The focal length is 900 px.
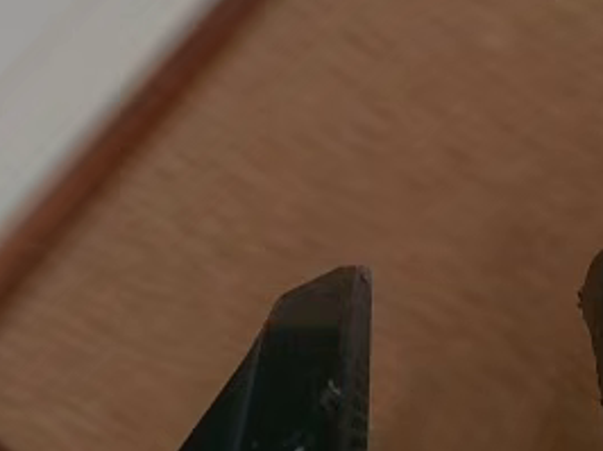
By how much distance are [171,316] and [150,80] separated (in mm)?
84

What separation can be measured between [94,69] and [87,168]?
4.1cm

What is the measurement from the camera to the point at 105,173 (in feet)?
0.82

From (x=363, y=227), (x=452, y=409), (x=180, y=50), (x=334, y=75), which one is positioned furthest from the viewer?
(x=180, y=50)

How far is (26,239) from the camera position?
0.796 ft

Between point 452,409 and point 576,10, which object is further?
point 576,10

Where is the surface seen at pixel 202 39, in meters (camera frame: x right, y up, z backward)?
(-0.029, 0.055, -0.269)

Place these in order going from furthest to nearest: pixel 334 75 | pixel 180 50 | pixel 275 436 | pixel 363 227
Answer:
pixel 180 50
pixel 334 75
pixel 363 227
pixel 275 436

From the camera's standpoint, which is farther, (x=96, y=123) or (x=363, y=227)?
(x=96, y=123)

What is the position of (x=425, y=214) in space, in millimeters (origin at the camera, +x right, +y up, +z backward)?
(29, 2, -204)

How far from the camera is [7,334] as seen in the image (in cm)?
22.6

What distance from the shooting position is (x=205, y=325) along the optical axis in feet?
0.68

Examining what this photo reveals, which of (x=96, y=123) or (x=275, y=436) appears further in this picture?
(x=96, y=123)

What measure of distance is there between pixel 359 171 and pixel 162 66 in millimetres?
80

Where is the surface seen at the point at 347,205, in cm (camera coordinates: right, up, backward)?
(1.1, 0.5, -21.4)

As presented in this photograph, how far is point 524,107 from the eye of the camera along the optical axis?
212 millimetres

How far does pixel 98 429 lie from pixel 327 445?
14.4cm

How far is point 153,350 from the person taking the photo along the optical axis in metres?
0.21

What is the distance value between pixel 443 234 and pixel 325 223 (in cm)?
3.0

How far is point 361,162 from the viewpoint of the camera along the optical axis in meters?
0.22

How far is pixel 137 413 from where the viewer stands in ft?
0.66

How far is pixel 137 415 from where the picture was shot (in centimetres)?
20.0

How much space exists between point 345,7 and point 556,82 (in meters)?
0.07
